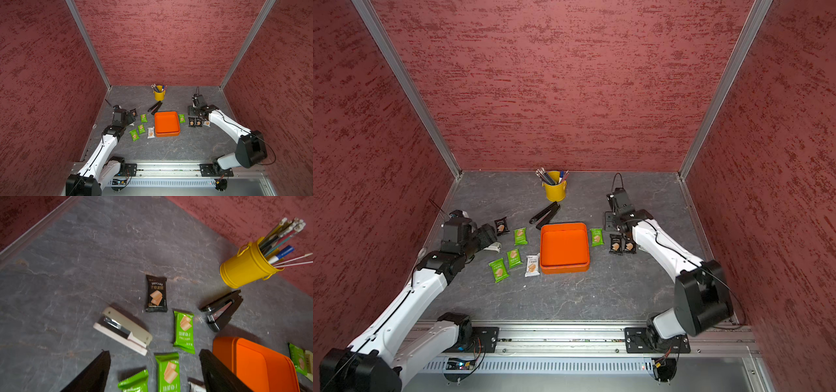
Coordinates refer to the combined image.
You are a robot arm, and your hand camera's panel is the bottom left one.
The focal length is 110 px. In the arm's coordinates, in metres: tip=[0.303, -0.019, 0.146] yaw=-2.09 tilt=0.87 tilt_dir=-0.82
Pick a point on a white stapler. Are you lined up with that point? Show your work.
White stapler: pixel (123, 329)
Spot straight below the gripper: (135, 346)
Error right in the picture ~ -0.021 m
Error up in the picture ~ 0.025 m
Picture right, in the arm's axes = (cos(yaw), sin(yaw)) = (cos(-2.09), sin(-2.09)) = (-0.496, -0.868)
Picture up, in the arm's axes = (-sin(yaw), cos(yaw)) = (0.868, -0.496)
Move = error right * picture right + error up * picture up = -0.021 * (-0.496, -0.868) + 0.025 * (0.868, -0.496) = (0.032, 0.006) m
New position = tip + move = (0.303, -0.019) + (0.032, 0.006) = (0.335, -0.013) m
Length of the move = sqrt(0.032**2 + 0.006**2) = 0.033 m
Lined up (within 0.02 m)? 0.033 >= 0.02, so no
